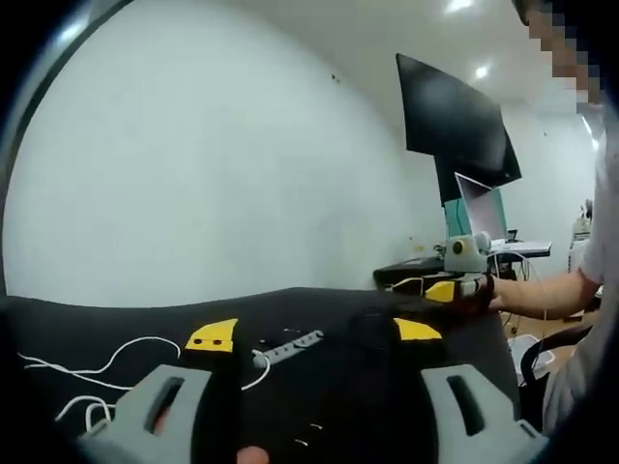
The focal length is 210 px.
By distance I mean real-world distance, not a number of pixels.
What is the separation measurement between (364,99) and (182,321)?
211.0 cm

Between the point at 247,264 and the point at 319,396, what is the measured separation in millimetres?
581

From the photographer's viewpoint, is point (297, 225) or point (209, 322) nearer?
point (209, 322)

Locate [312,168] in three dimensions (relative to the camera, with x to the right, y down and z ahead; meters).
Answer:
(-0.005, -0.317, 0.977)

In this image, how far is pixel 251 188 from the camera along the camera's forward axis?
2.360 ft

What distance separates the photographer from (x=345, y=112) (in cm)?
131.6

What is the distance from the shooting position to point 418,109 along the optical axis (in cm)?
47.9

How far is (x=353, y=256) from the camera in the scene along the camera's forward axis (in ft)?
3.76

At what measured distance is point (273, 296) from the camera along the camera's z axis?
646 millimetres

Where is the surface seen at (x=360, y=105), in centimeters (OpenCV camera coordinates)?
(41.4, -113.5, 154.3)

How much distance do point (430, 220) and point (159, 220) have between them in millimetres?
2233

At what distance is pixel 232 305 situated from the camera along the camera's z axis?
51.0cm

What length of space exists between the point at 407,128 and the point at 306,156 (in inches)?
22.13

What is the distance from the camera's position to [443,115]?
0.49 metres

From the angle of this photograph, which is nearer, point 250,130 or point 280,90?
point 250,130

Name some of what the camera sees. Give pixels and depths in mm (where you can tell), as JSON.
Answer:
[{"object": "white wires", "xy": [101, 372]}, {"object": "black table", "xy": [319, 300]}, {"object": "grey rack", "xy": [290, 345], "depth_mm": 249}]

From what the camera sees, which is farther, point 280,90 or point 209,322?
point 280,90

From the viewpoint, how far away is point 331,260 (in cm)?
100.4
